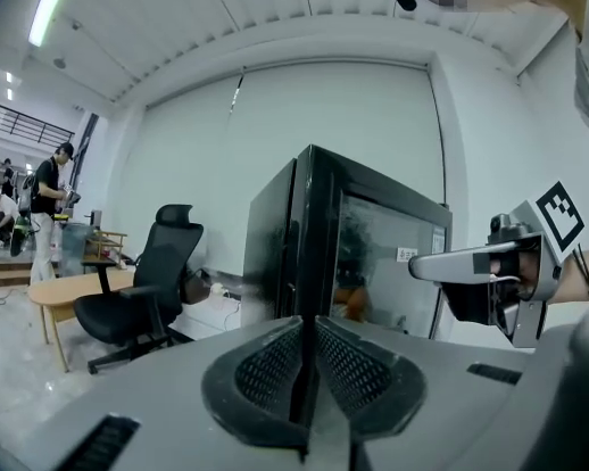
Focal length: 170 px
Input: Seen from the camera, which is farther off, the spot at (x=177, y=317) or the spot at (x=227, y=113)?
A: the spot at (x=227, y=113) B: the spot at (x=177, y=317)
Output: A
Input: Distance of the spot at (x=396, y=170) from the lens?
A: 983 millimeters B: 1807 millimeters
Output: A
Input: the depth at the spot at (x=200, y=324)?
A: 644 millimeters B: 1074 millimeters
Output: B
